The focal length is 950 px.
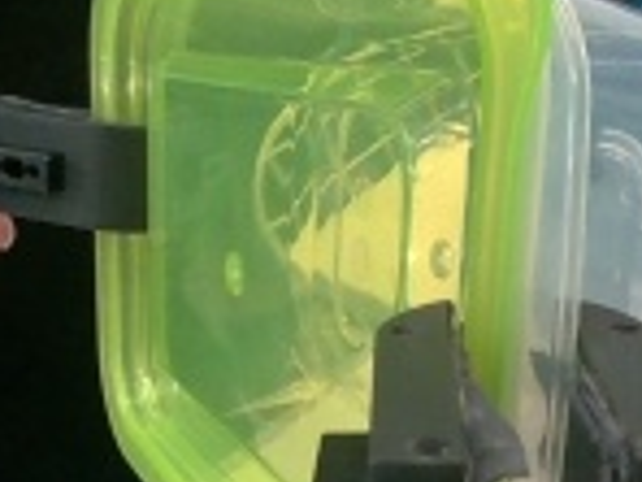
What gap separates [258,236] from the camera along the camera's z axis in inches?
8.03

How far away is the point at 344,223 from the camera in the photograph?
0.605 ft

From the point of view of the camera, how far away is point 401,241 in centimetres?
17.3

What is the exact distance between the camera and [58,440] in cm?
130.4

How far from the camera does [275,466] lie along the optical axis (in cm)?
21.1

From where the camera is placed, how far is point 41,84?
1.206 m

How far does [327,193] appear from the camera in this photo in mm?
189

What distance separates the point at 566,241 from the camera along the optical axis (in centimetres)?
9.1

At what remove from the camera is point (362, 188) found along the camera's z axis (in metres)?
0.181
